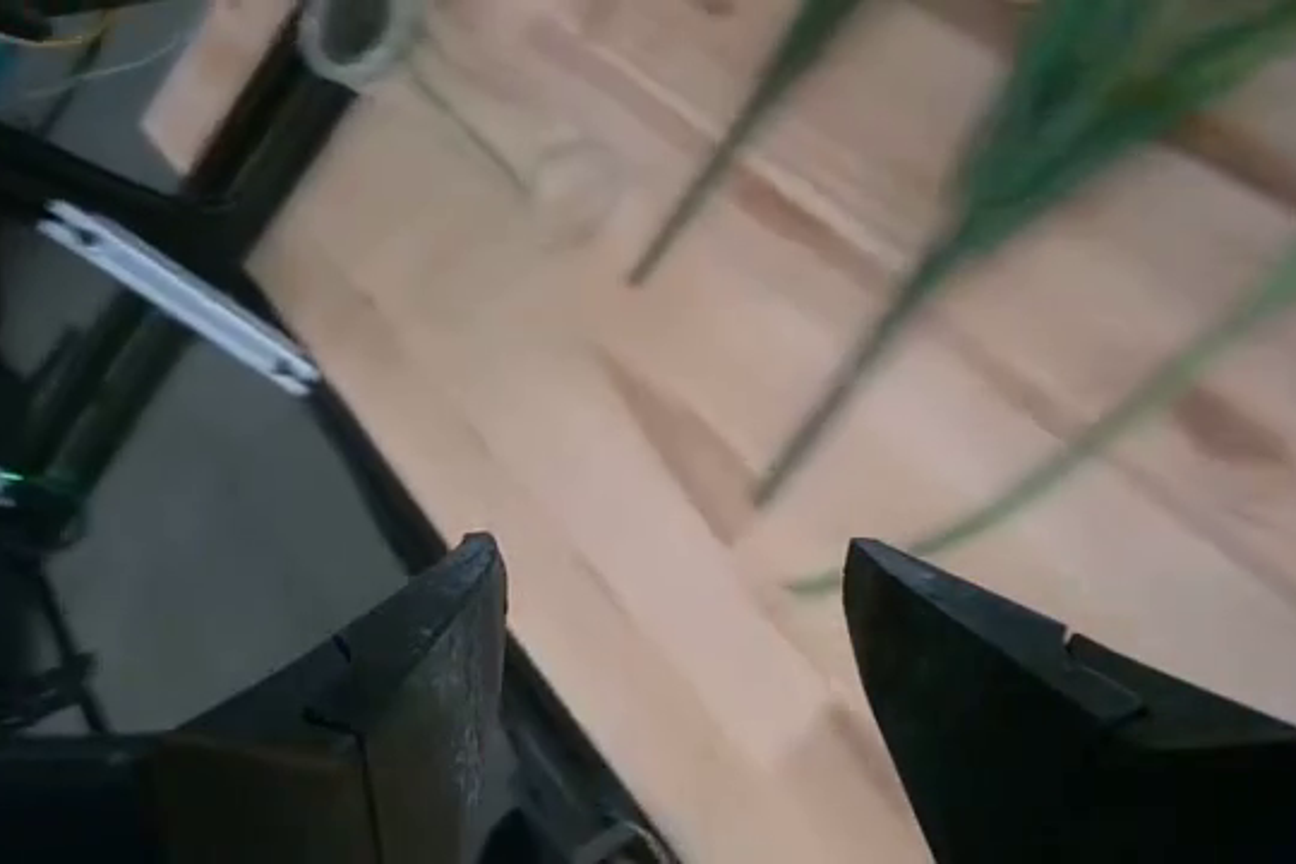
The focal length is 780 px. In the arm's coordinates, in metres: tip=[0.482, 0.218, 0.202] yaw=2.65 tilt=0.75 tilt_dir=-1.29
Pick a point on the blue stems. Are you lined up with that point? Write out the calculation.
Blue stems: pixel (985, 217)
Where the gripper would land if lowered vertically: (955, 559)
Offset right in the image ≈ 0.020 m
Offset up in the image ≈ 0.122 m
Image right, in the arm's axes = (cos(yaw), sin(yaw)) = (cos(2.65), sin(2.65)) = (-0.882, 0.472)
Image up, in the arm's axes = (-sin(yaw), cos(yaw)) = (-0.472, -0.882)
Move = offset right · image right + offset up · image up = 0.020 · (-0.882, 0.472) + 0.122 · (-0.472, -0.882) = (-0.075, -0.098) m
Target = tip + move = (0.482, 0.218) + (-0.075, -0.098) = (0.407, 0.120) m
Length of the move = √((-0.075)² + (-0.098)²) = 0.123 m
Lined up (within 0.02 m)? 0.123 ≥ 0.02, so no
